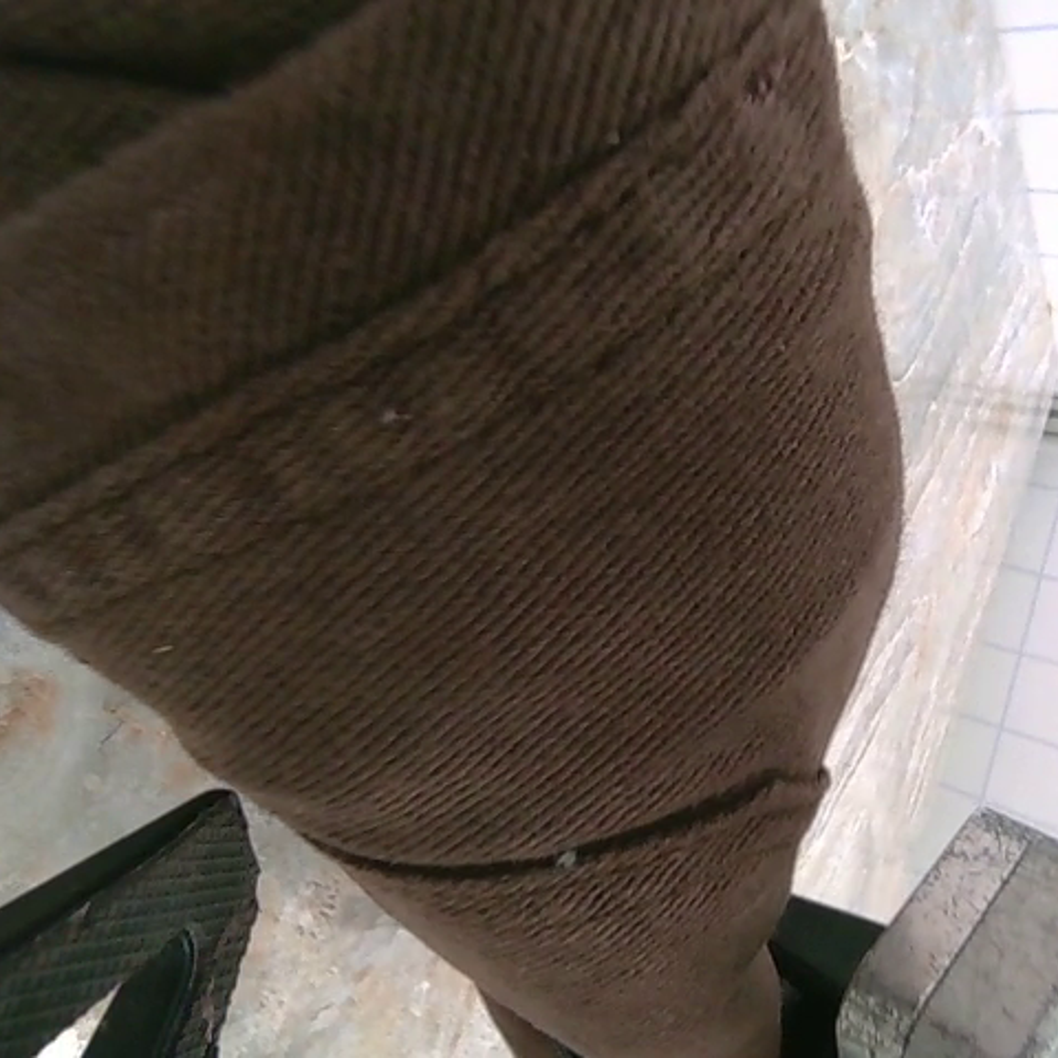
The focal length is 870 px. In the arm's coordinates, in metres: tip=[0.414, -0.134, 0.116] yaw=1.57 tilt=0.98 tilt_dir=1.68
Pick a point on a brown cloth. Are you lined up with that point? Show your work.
Brown cloth: at (422, 408)
Where the gripper would land if it went straight down: (666, 834)
Offset right in the image ≈ -0.022 m
Offset up in the image ≈ 0.051 m
Image right, in the arm's axes = (cos(yaw), sin(yaw)) = (cos(1.57), sin(1.57)) = (0.001, 1.000)
Image up, in the arm's axes = (-sin(yaw), cos(yaw)) = (-1.000, 0.001)
Move = offset right · image right + offset up · image up = -0.022 · (0.001, 1.000) + 0.051 · (-1.000, 0.001) = (-0.051, -0.022) m
New position = tip + move = (0.414, -0.134) + (-0.051, -0.022) = (0.363, -0.156) m
Length of the move = √((-0.051)² + (-0.022)²) = 0.056 m
Lined up (within 0.02 m)? 0.056 ≥ 0.02, so no
